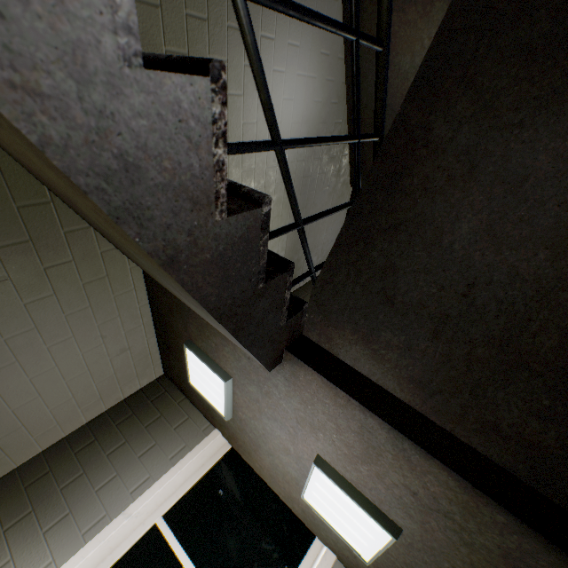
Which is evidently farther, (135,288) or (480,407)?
(135,288)

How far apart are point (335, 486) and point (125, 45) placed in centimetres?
194

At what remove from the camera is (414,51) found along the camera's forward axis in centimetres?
263

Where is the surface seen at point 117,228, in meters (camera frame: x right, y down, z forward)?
(-0.36, -0.12, 0.62)

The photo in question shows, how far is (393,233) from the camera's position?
1.22 meters

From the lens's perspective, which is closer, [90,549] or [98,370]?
[90,549]

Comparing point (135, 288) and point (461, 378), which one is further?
point (135, 288)

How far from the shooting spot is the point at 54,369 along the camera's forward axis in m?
2.14

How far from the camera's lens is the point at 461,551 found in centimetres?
119

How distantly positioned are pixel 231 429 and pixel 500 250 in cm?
231

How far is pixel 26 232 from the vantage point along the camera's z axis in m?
1.65

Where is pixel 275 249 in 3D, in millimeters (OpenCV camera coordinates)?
(-109, -443, 3686)

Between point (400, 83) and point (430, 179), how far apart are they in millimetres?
2456

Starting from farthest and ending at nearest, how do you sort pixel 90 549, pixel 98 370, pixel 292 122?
pixel 292 122 → pixel 98 370 → pixel 90 549

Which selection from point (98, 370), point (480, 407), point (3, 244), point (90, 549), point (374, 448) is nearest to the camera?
point (480, 407)

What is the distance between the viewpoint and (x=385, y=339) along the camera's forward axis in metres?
1.22

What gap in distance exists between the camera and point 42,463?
2297 millimetres

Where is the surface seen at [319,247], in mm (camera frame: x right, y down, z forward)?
(568, -597, 4605)

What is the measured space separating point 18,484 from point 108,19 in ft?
10.3

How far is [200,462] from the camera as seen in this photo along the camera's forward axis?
2518 mm

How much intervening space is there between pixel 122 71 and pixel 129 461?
9.34ft

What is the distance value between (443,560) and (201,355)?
1.74 meters

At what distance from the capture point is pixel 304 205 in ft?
12.3
